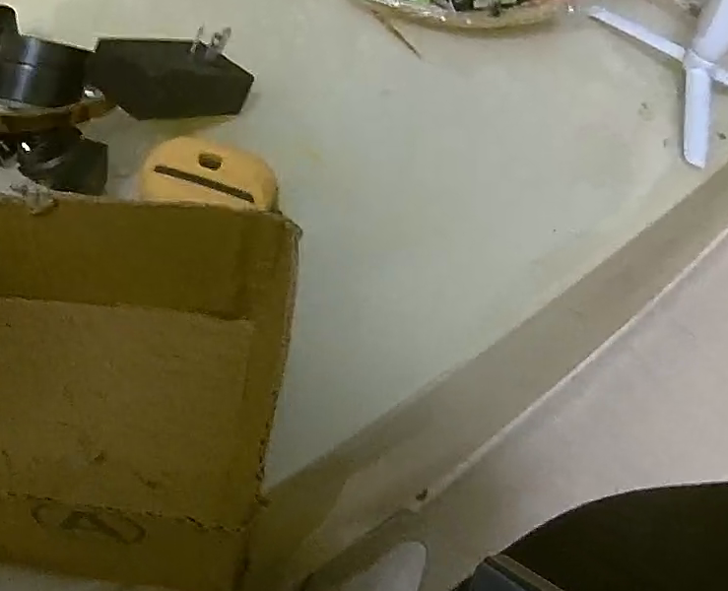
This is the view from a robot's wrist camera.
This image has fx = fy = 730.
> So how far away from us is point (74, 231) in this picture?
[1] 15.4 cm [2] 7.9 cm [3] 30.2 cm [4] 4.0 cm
3
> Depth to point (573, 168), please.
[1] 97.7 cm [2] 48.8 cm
2
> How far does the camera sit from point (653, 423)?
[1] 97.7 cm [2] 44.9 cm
1
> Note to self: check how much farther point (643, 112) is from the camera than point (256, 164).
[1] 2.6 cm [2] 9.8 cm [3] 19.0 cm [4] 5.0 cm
3
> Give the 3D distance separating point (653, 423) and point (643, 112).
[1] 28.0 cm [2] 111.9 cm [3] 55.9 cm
3
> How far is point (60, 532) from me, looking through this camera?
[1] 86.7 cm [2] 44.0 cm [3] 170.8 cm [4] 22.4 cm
4
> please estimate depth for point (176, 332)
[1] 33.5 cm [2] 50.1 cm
1
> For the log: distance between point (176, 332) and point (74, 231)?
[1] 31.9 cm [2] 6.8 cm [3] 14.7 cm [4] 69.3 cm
2
